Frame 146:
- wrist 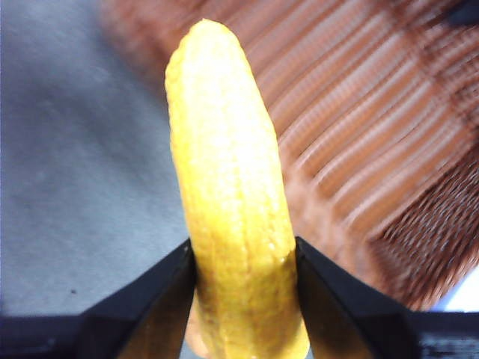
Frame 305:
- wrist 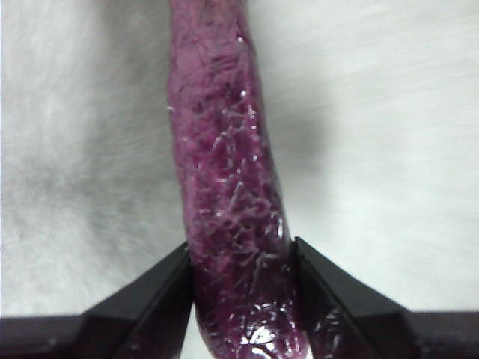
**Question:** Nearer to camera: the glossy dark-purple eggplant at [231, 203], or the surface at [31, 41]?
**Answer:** glossy dark-purple eggplant at [231, 203]

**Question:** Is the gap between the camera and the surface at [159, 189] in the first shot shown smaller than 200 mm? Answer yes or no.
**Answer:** No.

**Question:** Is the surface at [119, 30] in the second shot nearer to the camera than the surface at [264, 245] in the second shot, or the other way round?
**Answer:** surface at [264, 245] in the second shot

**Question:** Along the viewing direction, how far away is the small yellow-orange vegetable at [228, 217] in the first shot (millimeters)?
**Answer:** 103

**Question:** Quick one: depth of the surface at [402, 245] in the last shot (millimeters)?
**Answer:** 191

